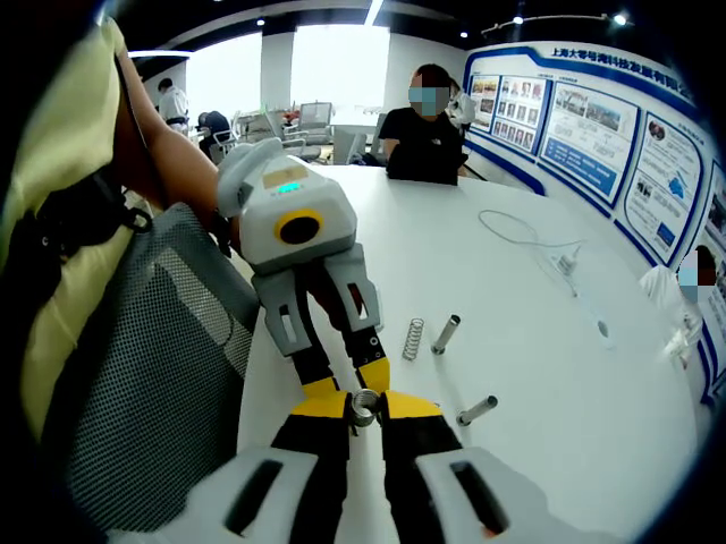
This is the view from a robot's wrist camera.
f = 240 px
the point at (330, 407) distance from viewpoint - 8.5 cm
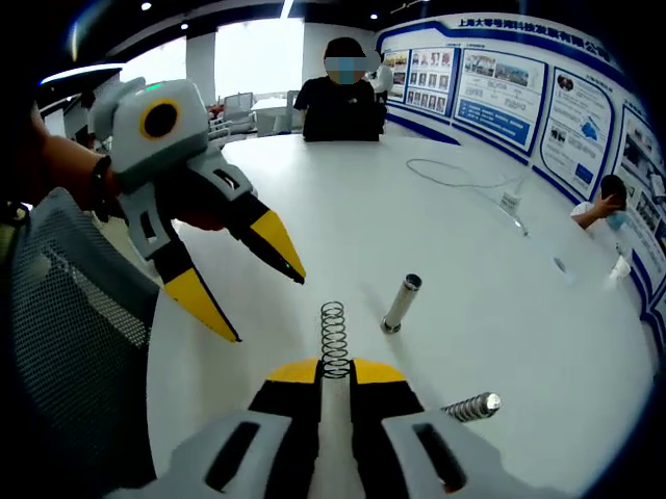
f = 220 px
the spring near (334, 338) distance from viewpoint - 15.8 cm
